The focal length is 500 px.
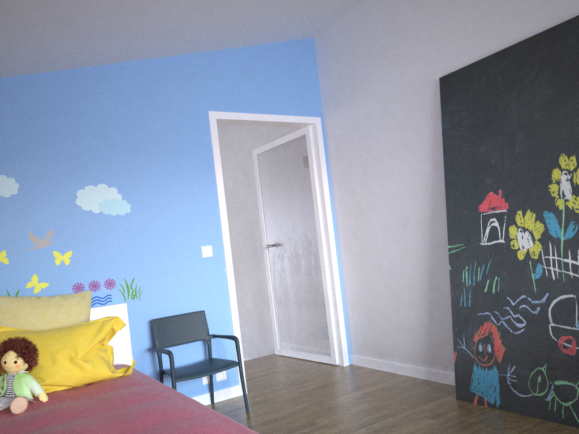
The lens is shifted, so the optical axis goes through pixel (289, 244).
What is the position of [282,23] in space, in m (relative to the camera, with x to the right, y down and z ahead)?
(-0.05, -1.63, 3.68)

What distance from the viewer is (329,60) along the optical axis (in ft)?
13.7

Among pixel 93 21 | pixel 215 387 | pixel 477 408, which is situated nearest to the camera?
pixel 93 21

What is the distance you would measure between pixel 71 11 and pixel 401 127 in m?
2.19

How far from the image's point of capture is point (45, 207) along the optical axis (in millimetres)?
3110

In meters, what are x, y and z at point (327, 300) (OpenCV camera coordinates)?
(0.32, 0.48, 4.30)

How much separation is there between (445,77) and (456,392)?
6.44 ft

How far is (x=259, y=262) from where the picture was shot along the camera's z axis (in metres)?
5.51

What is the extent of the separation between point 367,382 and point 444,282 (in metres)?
0.94

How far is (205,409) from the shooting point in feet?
6.56

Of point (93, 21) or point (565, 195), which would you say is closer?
point (565, 195)

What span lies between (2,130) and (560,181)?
3.16m

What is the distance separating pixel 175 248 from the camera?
353 cm

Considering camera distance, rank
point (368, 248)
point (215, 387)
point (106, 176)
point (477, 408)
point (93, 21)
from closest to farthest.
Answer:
point (93, 21) → point (477, 408) → point (106, 176) → point (215, 387) → point (368, 248)

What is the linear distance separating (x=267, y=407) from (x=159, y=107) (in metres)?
2.21

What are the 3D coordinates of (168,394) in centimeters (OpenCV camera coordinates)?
(-54, 67, 224)

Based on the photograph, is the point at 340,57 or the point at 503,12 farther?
the point at 340,57

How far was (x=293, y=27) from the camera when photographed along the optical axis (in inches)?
152

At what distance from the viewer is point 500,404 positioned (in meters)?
2.81

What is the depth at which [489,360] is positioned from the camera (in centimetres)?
287

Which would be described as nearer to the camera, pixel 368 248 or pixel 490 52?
pixel 490 52

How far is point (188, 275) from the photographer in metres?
3.57

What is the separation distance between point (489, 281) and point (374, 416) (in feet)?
3.38
